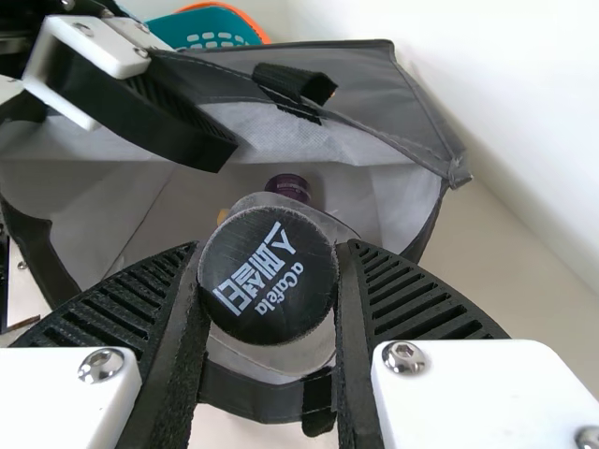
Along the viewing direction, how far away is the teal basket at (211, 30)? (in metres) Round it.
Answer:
0.73 m or so.
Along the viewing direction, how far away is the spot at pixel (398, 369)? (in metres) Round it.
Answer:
0.06 m or so.
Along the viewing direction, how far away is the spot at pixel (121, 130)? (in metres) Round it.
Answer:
0.17 m or so.
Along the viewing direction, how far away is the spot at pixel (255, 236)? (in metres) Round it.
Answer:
0.10 m or so.
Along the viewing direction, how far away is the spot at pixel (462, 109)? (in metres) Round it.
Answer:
0.43 m or so.
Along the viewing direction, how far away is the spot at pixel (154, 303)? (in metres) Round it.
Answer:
0.09 m or so.
